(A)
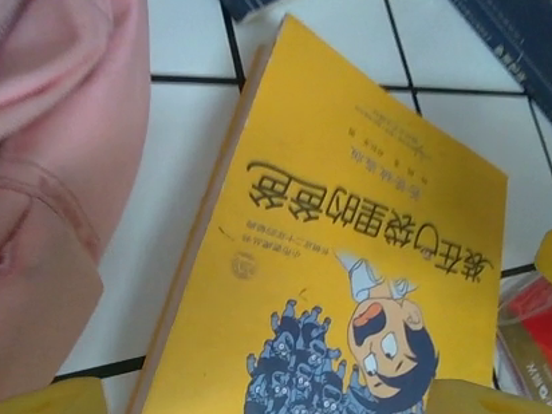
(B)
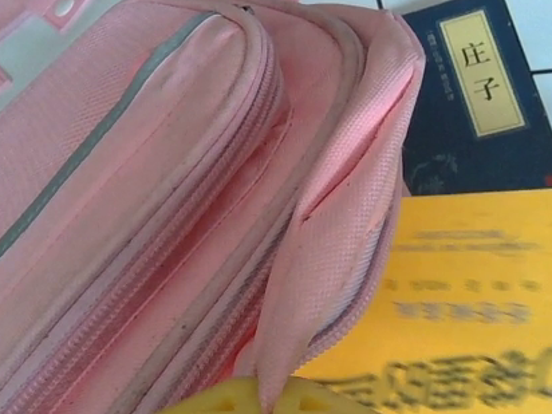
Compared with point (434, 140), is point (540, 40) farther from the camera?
Yep

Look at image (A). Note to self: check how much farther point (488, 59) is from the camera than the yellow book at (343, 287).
12 cm

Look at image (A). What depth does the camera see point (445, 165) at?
25 cm

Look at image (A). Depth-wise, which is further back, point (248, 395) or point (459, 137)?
Point (459, 137)

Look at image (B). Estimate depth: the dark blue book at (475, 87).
36 cm

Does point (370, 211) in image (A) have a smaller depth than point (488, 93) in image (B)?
Yep

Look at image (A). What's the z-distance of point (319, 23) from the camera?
25 cm

